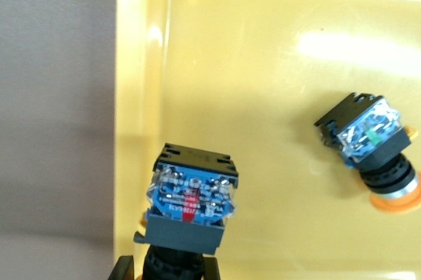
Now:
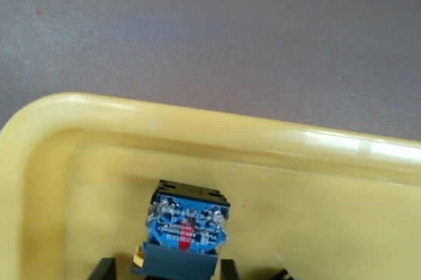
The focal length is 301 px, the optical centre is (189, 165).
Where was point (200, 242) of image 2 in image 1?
moved
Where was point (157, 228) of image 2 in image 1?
moved
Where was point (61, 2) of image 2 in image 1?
out of view
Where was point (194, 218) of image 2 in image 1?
moved
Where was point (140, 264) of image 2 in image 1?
moved
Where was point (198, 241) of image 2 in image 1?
moved
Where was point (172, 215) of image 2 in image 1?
moved
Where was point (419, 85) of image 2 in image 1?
out of view
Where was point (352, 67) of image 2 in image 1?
out of view
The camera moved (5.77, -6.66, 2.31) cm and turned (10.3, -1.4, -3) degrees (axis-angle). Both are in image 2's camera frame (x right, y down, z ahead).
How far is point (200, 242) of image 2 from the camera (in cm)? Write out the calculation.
Same point in image 1: it moved, so can't triangulate
Estimated depth ≈ 13.2 cm
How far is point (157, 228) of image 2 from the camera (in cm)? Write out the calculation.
Same point in image 1: it moved, so can't triangulate
Estimated depth ≈ 13.2 cm
